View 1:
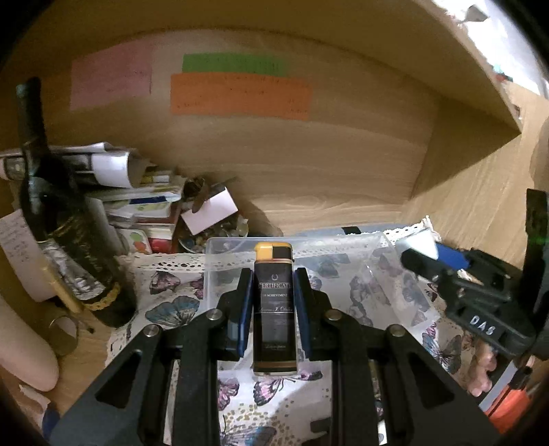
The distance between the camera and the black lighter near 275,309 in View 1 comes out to 10.1 cm.
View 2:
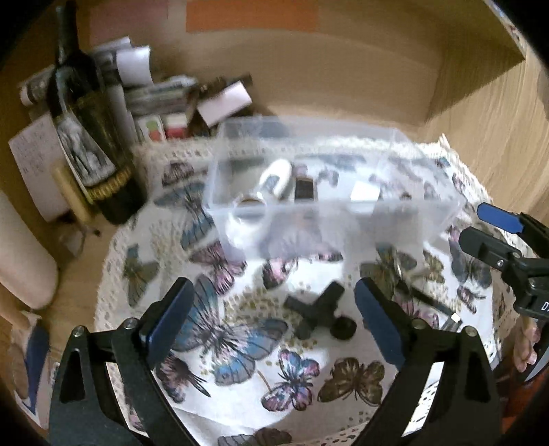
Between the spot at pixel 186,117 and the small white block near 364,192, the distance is 23.1 cm.
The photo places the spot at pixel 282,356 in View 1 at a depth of 8.6 cm.
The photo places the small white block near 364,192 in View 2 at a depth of 21.1 cm.
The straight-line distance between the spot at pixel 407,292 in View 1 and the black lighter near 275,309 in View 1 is 30.7 cm.
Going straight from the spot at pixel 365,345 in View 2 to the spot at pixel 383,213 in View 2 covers 11.1 cm.
